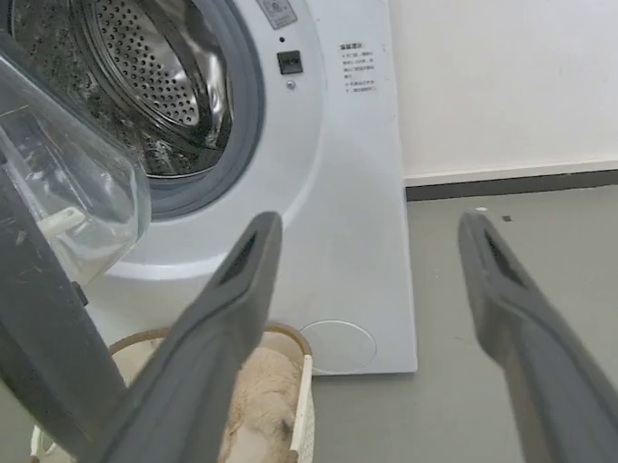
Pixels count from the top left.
(1) Which one is closer up, the spot at pixel [417, 184] or the pale woven basket near [292, 459]?
Solution: The pale woven basket near [292, 459]
(2) Roughly how far is the steel drum near [145, 68] from the white washing machine near [336, 177] in the actual scene (cm)? Write numbers in words.
Solution: Twenty-four centimetres
(3) How far away from the viewer does the white washing machine near [336, 177] sit (cm)? Write numbers in words.
Solution: Forty-eight centimetres
(4) Does the steel drum near [145, 68] fall at a range of less than 100 centimetres from the camera? Yes or no?
Solution: Yes
(5) Where along the depth axis is the spot at pixel [562, 74], counting from the camera (cm)? Write numbers in words.
Solution: Eighty-five centimetres
